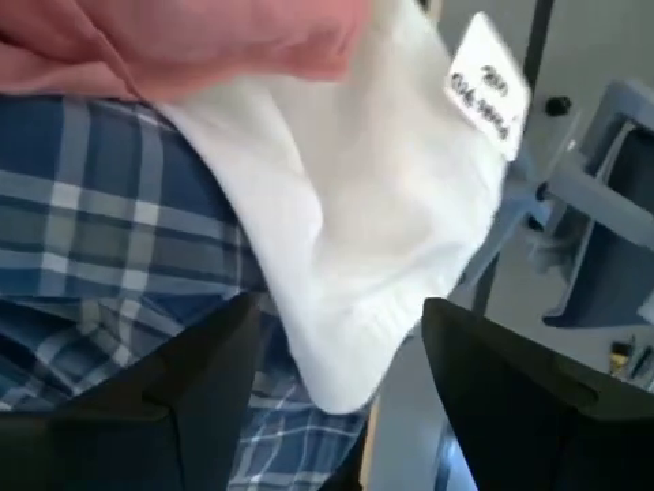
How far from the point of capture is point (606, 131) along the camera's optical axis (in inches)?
34.94

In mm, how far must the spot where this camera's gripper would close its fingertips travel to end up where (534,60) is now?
1518

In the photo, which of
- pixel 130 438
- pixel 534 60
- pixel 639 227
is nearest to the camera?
pixel 130 438

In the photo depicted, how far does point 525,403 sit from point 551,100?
1617 mm

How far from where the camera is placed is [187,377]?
0.214 ft

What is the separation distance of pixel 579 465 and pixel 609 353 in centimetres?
245.7

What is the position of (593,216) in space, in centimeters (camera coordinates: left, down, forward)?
(-47.9, -5.3, 83.9)

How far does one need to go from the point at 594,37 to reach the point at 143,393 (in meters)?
1.784

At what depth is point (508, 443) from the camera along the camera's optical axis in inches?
2.93

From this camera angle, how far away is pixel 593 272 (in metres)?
0.898

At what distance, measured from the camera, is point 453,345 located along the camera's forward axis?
9.2cm

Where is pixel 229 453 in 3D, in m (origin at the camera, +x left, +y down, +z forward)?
(0.019, 0.041, 0.086)

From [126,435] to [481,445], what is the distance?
64mm

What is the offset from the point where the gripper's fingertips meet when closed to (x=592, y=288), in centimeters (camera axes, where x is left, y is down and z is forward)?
(-51.3, 6.5, 79.5)

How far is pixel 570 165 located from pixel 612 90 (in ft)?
0.502

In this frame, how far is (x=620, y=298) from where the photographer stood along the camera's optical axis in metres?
0.855

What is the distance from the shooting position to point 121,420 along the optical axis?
4.4 cm

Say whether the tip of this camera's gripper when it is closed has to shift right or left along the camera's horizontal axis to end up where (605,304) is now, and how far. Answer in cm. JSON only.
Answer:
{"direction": "right", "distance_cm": 52.6}

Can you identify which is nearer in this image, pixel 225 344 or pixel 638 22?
pixel 225 344

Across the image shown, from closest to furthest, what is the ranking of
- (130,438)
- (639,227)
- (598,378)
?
1. (130,438)
2. (598,378)
3. (639,227)

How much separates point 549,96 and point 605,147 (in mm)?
649

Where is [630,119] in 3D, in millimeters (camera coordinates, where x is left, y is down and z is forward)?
(-549, -230, 849)

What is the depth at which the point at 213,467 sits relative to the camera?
0.256 ft

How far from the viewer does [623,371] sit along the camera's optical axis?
2201 millimetres

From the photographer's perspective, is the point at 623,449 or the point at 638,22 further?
the point at 638,22

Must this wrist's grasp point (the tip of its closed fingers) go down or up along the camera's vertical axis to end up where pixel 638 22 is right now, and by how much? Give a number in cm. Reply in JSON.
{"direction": "up", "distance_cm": 75.1}

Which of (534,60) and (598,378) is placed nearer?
(598,378)
